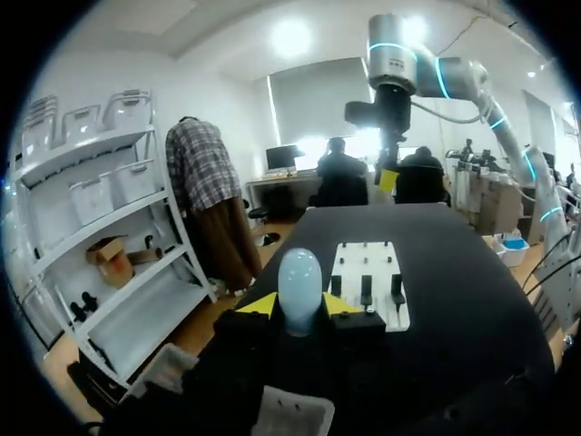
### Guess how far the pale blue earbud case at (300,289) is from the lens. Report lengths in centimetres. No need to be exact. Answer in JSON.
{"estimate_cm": 10}

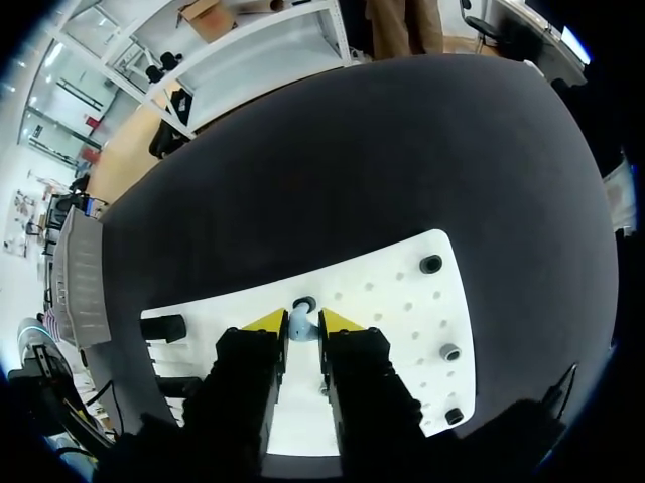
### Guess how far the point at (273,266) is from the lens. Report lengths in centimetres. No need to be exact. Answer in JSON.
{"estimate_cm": 15}

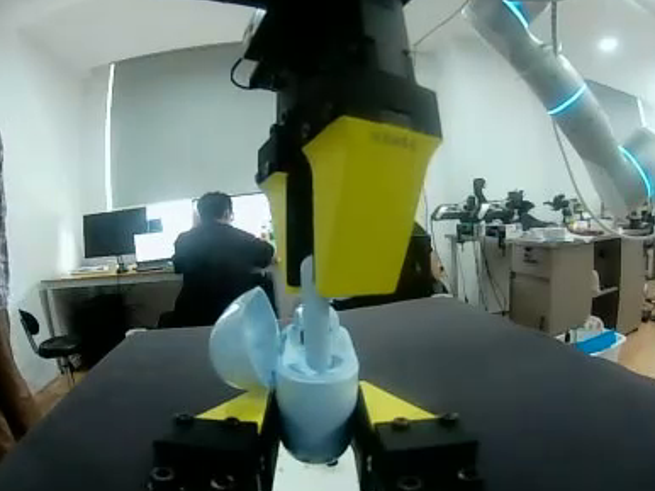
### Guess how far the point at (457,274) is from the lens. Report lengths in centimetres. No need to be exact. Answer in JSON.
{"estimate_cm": 260}

